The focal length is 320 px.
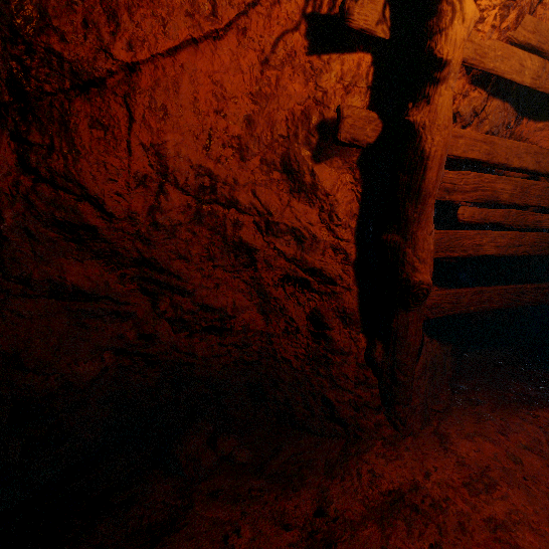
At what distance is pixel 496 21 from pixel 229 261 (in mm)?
2721

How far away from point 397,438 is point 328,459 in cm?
55

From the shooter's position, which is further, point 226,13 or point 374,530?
point 226,13

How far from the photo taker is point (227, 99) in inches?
80.3

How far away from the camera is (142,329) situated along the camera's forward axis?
2.33 metres

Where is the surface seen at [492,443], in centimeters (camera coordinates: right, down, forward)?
(161, 124, 245)

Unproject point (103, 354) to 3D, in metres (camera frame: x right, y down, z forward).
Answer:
(-1.15, 0.53, 2.20)

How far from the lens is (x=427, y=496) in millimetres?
1956

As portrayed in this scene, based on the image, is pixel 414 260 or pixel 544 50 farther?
pixel 544 50

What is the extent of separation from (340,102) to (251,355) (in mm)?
2005

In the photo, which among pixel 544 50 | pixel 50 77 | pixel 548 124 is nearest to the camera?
pixel 50 77

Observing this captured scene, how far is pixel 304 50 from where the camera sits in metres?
2.12

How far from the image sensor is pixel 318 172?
2.26 meters

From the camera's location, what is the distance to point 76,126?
66.1 inches

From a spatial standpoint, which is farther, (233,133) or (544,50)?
(544,50)

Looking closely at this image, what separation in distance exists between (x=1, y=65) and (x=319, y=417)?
2867mm

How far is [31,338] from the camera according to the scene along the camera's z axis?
194cm

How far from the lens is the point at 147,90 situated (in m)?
1.76

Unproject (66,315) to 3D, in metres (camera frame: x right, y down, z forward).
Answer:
(-1.31, 0.25, 2.05)

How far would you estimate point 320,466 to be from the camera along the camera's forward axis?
2.20 metres

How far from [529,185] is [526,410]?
205cm

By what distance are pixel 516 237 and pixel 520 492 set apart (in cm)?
212

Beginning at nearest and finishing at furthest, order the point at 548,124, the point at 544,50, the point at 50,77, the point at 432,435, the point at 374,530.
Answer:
the point at 50,77 → the point at 374,530 → the point at 432,435 → the point at 544,50 → the point at 548,124
